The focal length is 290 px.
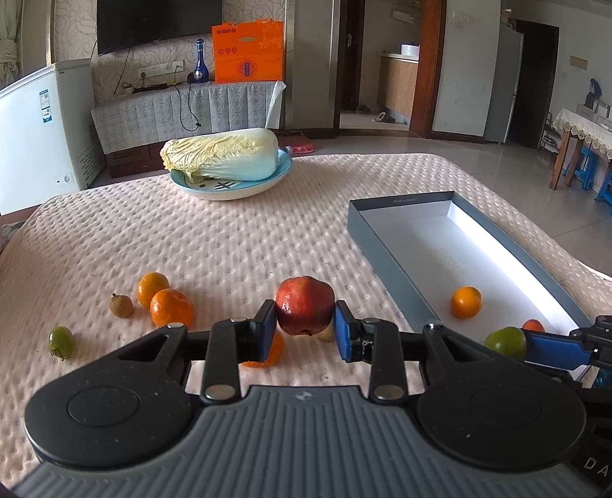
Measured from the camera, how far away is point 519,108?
2.652 m

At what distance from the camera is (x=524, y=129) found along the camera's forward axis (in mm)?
2835

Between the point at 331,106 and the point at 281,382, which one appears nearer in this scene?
the point at 281,382

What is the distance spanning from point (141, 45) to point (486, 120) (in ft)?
11.137

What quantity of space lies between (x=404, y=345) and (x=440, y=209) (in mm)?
338

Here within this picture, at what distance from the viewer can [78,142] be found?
126.7cm

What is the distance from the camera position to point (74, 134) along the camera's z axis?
1.203 metres

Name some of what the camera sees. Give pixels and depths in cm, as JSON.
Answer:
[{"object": "tabletop", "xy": [214, 245], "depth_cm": 32.8}, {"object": "red fruit", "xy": [303, 305], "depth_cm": 13.7}]

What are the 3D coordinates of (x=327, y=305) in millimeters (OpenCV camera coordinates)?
(11, 33, 141)

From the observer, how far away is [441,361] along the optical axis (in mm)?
68

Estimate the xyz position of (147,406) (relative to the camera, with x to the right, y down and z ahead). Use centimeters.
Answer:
(-3.6, 3.8, 5.0)

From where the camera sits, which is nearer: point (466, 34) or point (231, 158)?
point (231, 158)

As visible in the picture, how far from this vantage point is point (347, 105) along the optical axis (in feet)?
10.713

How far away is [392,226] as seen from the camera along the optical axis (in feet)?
1.169

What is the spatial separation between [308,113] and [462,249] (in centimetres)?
200.1

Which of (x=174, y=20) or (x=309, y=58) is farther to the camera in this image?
(x=309, y=58)

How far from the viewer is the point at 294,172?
1.616 ft

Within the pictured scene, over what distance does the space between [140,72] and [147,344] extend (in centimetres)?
221.3
